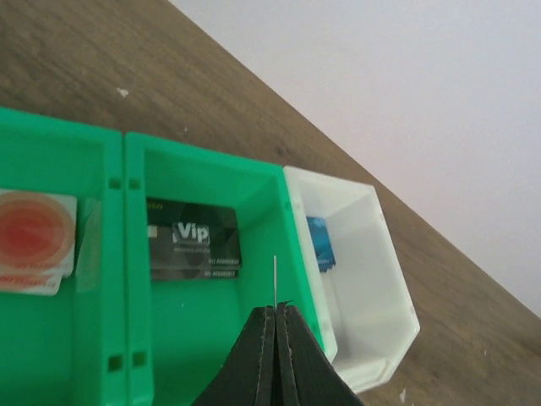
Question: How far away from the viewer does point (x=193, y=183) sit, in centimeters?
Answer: 24.2

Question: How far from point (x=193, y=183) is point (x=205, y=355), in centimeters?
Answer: 12.6

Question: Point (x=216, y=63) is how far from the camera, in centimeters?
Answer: 39.5

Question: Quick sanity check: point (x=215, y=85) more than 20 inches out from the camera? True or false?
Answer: False.

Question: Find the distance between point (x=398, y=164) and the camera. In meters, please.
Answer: 0.492

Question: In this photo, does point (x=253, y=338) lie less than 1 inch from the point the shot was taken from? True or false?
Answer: False.

